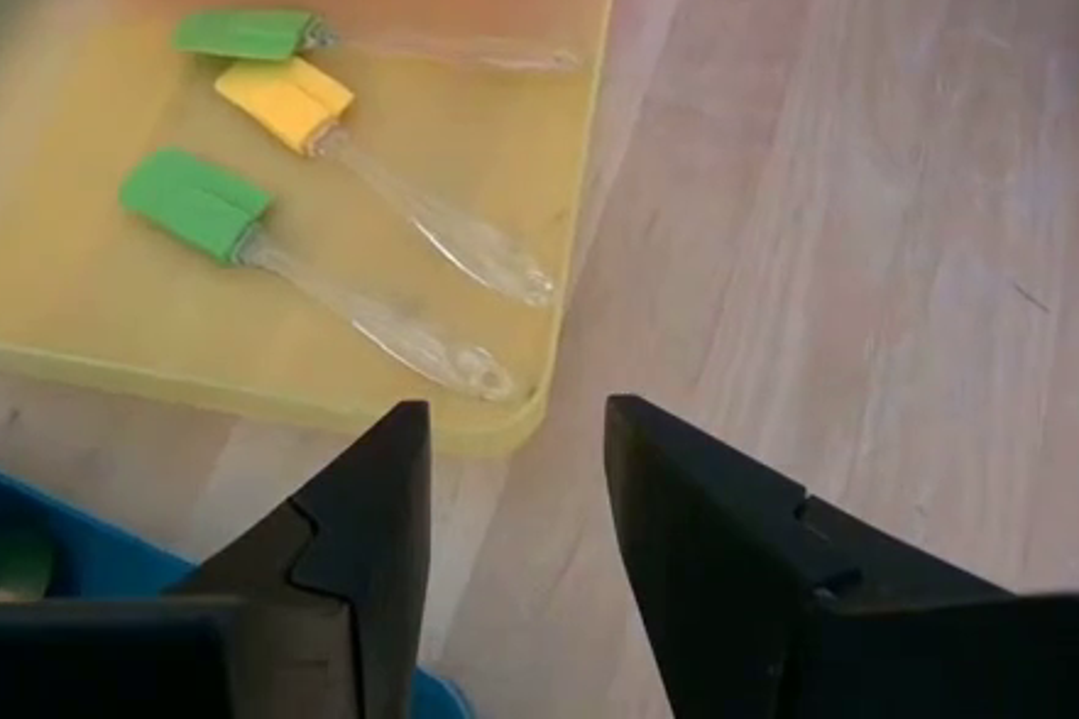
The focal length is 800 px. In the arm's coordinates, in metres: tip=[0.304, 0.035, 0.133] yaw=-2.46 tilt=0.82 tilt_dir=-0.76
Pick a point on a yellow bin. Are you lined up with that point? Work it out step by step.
Yellow bin: at (15, 206)
Spot straight below the gripper: (538, 562)
Offset right in the image ≈ -0.210 m
Offset up in the image ≈ 0.146 m
Image right, in the arm's axes = (cos(yaw), sin(yaw)) = (cos(-2.46), sin(-2.46)) = (-0.777, -0.630)
Image up, in the arm's axes = (-sin(yaw), cos(yaw)) = (0.630, -0.777)
Move = offset right · image right + offset up · image up = -0.210 · (-0.777, -0.630) + 0.146 · (0.630, -0.777) = (0.255, 0.019) m
New position = tip + move = (0.304, 0.035) + (0.255, 0.019) = (0.559, 0.054) m
Distance to move = √(0.255² + 0.019²) = 0.256 m
Lined up (within 0.02 m)? 0.256 ≥ 0.02, so no
